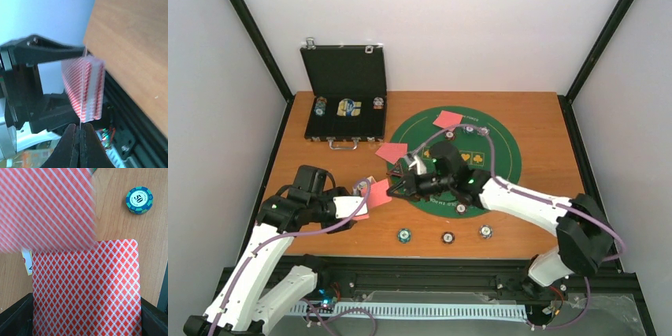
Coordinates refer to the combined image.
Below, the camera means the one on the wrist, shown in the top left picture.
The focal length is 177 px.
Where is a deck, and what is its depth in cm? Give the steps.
Position in the image: (84, 89)
Edge pixels: (80, 57), (93, 119)
Size in pixels = sqrt((93 - 80)^2 + (119 - 57)^2) = 63 px
Real size ≈ 6.6 cm
Distance from the camera = focal length * real size / size in pixels = 177 * 6.6 / 63 = 18.5 cm
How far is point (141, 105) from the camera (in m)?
0.339
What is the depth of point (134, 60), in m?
0.364
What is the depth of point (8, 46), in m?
0.176
